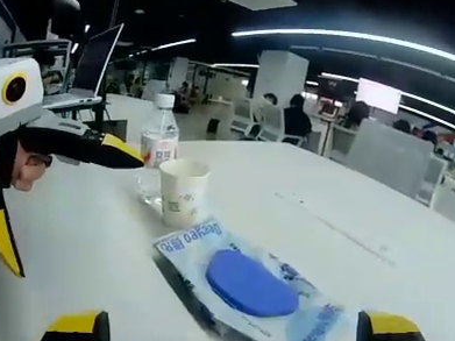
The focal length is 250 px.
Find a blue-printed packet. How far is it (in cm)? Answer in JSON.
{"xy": [253, 289], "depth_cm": 24.0}
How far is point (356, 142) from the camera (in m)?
1.24
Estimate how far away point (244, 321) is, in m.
0.20
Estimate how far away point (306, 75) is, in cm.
462.7
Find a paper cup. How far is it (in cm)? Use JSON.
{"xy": [183, 192], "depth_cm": 31.6}
